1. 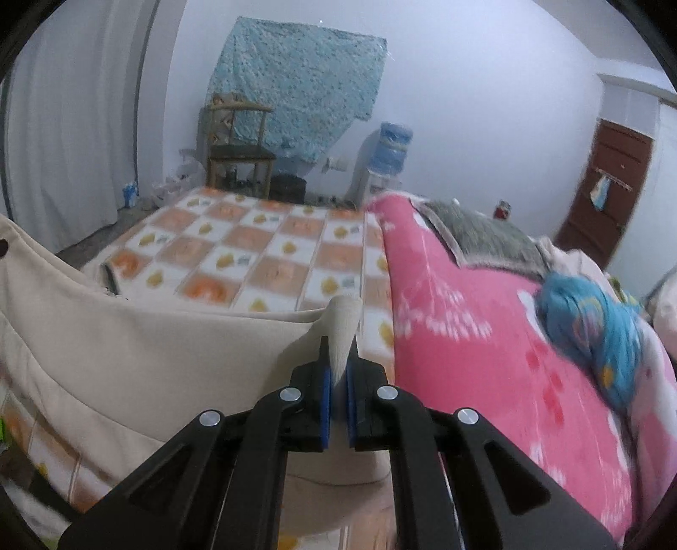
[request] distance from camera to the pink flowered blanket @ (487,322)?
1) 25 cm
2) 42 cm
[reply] 2)
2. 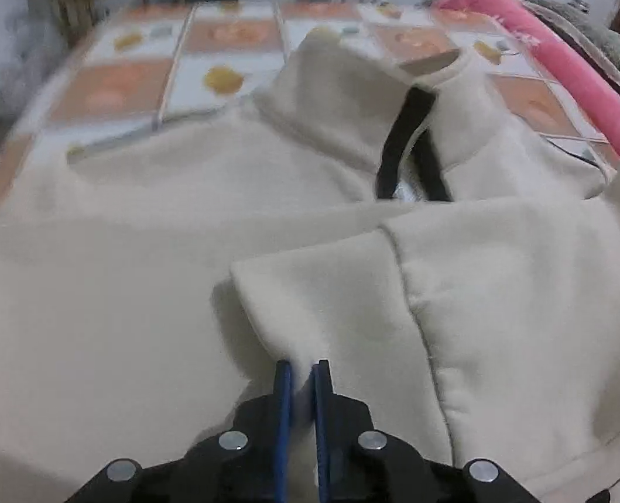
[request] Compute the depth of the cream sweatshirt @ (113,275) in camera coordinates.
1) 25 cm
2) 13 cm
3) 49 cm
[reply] 2)
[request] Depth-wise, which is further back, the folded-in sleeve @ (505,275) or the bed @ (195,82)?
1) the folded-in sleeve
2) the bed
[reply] 2)
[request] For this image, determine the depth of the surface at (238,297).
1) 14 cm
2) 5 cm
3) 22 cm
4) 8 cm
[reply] 1)
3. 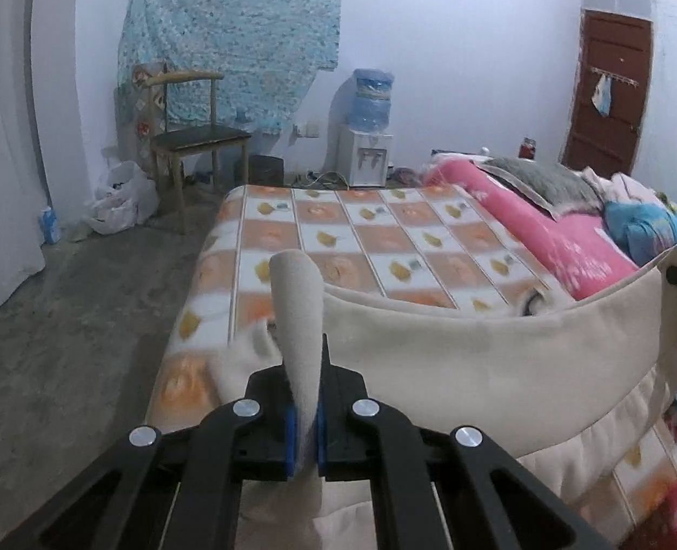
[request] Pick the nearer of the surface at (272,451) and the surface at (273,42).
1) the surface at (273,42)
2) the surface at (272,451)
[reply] 2)
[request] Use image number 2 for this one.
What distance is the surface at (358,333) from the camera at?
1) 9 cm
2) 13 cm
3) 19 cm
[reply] 2)
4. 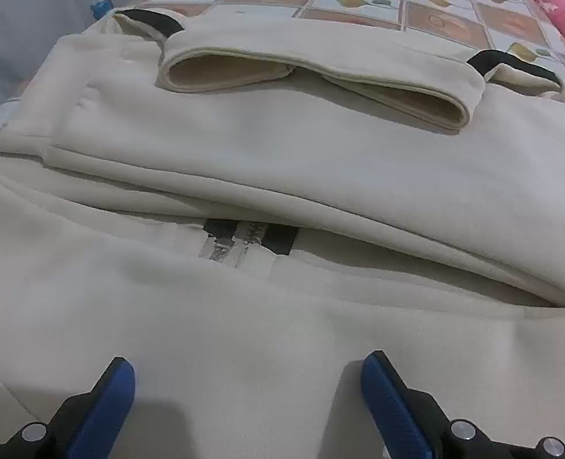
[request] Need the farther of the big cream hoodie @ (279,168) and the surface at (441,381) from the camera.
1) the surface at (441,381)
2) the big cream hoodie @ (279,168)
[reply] 2)
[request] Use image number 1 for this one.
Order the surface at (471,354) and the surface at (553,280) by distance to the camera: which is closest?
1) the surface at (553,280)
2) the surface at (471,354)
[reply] 2)
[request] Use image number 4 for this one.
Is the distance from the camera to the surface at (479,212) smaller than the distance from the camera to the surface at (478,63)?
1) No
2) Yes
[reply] 2)
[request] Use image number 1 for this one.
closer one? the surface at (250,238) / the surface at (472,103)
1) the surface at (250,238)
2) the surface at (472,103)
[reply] 1)
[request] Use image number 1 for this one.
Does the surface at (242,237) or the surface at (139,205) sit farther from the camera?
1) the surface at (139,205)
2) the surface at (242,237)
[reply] 1)
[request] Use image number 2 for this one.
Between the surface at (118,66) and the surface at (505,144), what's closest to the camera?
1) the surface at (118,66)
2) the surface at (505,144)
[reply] 2)
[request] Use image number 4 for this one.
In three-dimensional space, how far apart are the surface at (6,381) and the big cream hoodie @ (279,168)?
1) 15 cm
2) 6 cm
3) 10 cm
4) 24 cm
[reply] 1)
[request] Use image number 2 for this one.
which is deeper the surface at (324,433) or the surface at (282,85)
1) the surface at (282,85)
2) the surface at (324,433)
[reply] 1)
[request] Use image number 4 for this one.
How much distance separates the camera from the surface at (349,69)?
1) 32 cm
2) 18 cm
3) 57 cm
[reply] 2)
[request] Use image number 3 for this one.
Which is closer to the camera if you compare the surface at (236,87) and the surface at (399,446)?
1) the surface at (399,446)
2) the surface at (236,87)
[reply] 1)
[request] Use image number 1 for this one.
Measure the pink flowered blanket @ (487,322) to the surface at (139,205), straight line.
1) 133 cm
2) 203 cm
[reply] 2)
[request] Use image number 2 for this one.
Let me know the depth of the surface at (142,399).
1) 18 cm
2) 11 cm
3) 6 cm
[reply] 2)
